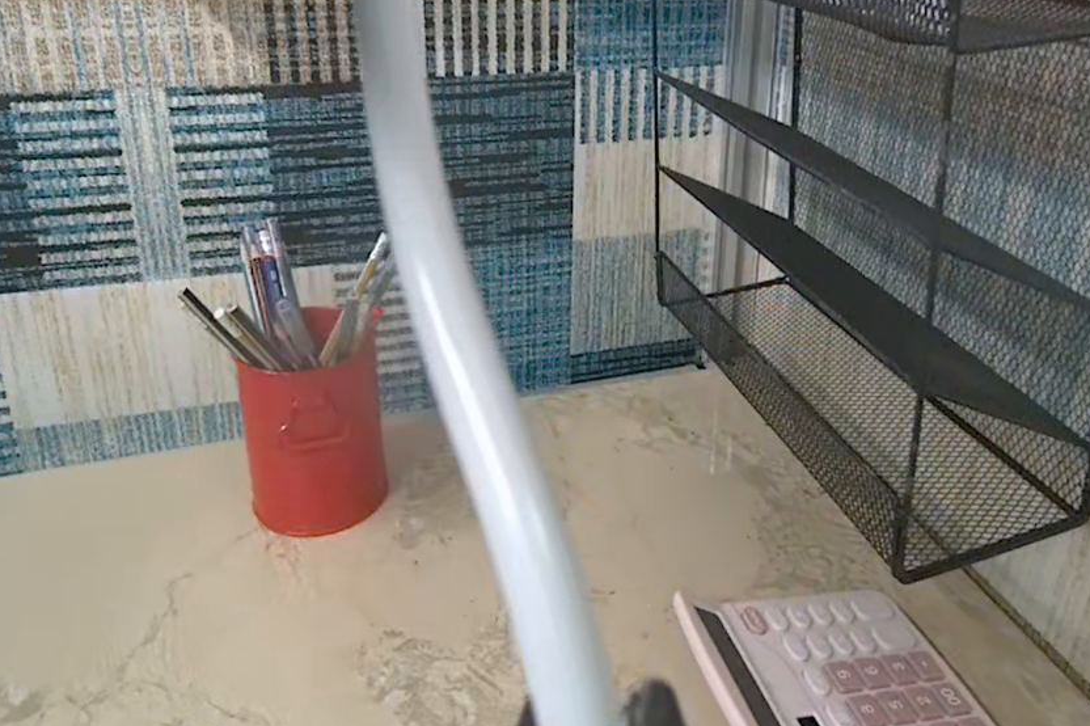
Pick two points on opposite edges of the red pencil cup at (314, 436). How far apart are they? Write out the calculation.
Real span ≈ 11.0 cm
Edges: (307, 371), (327, 534)
Apparent span = √((327 − 307)² + (534 − 371)²) = 164 px
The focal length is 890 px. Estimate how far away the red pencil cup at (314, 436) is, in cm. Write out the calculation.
Depth = focal length × real span / apparent span = 890 × 11.0 / 164 = 59.7 cm
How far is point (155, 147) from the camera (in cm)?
67.6
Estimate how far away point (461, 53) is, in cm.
72.2
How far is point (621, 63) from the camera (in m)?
0.768
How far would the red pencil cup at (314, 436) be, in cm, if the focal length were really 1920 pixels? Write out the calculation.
Depth = focal length × real span / apparent span = 1920 × 11.0 / 164 = 128.8 cm
